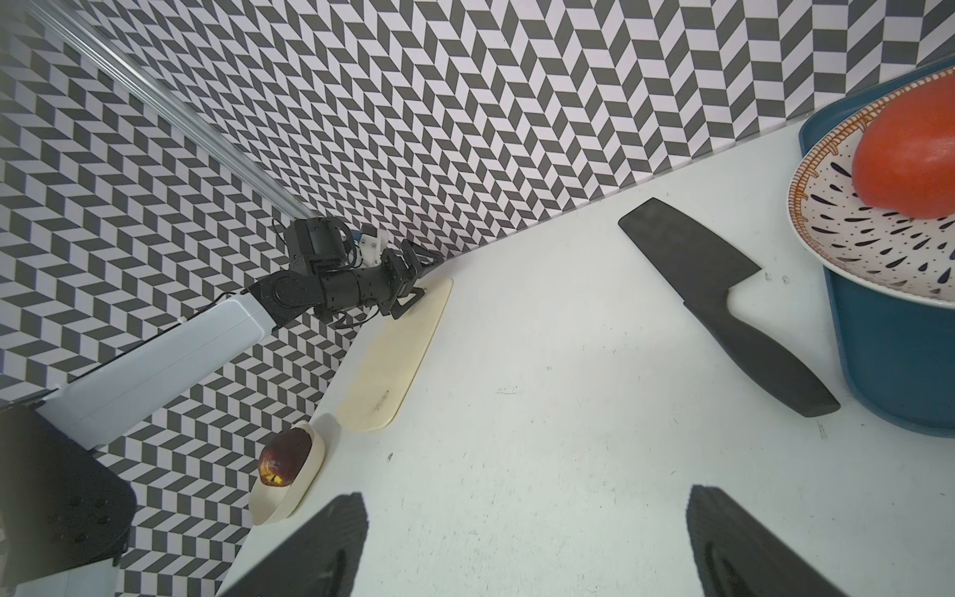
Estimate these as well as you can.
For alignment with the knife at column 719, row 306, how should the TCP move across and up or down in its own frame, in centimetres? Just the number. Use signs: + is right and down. [19.3, 4.0]
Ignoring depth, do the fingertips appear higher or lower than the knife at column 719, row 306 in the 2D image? lower
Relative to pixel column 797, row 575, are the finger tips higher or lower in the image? higher
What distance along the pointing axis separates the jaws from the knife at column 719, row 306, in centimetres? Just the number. 18.8
